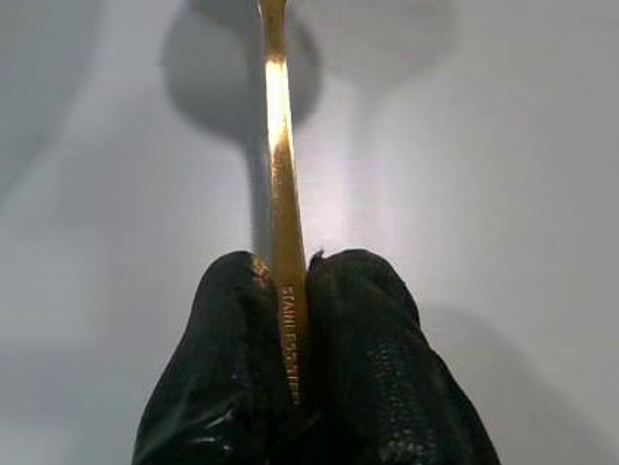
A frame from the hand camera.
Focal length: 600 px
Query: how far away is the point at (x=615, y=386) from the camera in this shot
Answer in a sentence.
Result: It's about 0.114 metres away.
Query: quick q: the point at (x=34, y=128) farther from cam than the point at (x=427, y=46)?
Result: no
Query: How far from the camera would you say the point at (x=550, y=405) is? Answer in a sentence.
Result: Its depth is about 0.111 metres.
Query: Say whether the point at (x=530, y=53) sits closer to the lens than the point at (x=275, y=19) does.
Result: no
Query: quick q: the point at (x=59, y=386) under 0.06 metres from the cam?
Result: no
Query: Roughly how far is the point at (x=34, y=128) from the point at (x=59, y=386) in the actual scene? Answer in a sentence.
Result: That's roughly 0.060 metres.
